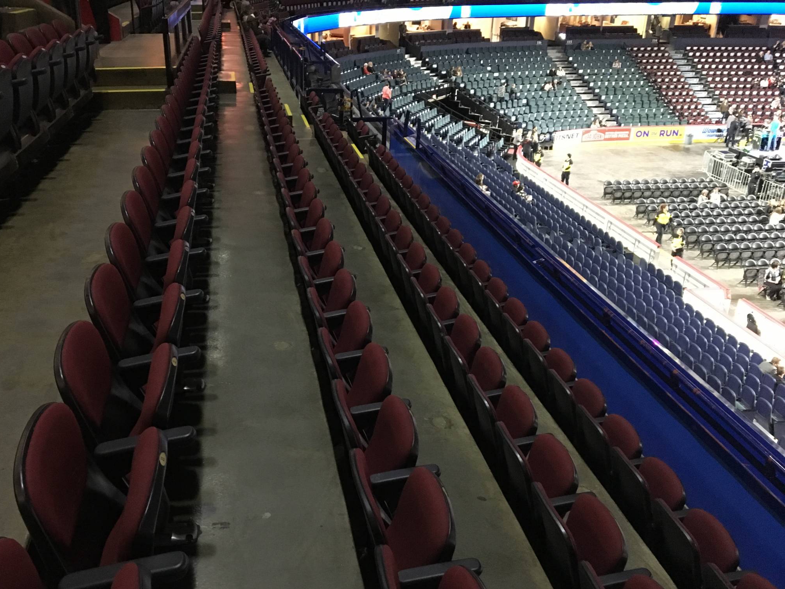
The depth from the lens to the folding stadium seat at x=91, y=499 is 2.29 m.
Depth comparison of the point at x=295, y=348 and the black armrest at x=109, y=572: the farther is the point at x=295, y=348.
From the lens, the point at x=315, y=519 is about 2.63 m away.
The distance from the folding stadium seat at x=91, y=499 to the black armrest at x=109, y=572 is 0.29 m.
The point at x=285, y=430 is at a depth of 2.97 m.
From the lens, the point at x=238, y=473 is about 2.78 m away.
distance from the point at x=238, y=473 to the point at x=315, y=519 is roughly 0.33 m
